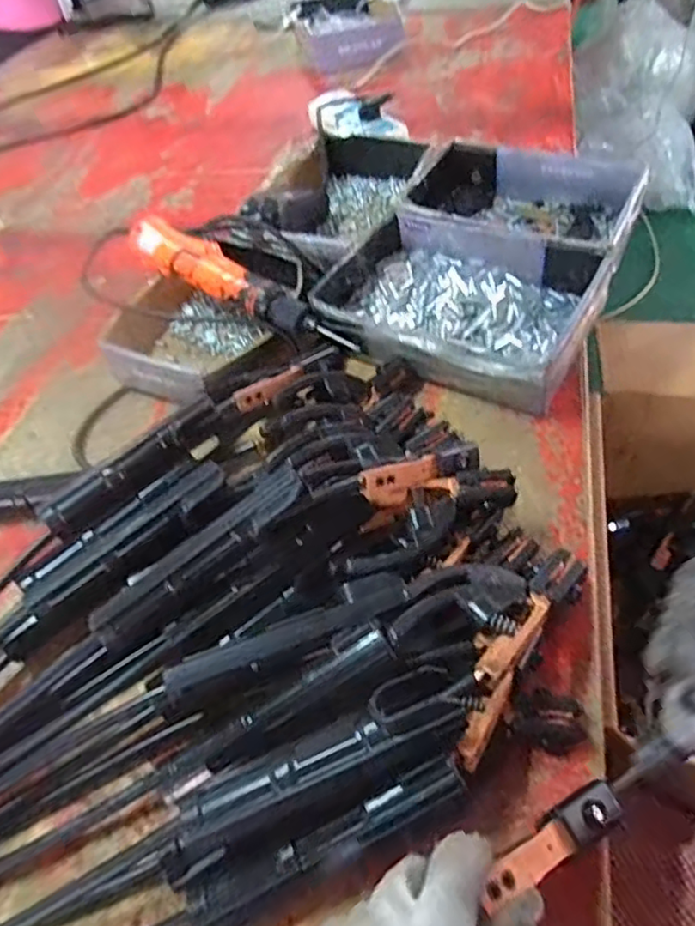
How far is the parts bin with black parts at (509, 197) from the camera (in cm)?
72.5
